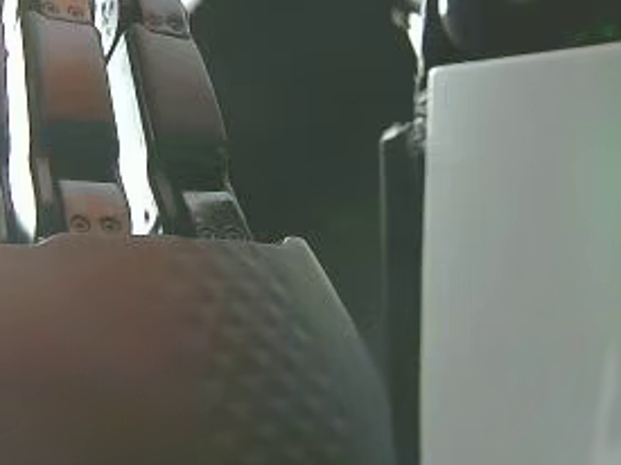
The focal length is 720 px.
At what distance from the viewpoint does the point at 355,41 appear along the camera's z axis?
885 mm

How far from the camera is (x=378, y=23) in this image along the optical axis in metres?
0.903

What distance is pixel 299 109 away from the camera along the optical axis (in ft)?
2.834

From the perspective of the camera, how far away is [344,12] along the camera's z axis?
858mm
